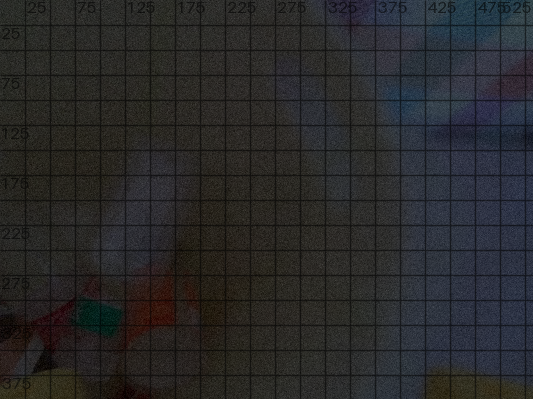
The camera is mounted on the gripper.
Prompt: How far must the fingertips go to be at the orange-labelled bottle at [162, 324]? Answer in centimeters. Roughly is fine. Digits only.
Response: 21

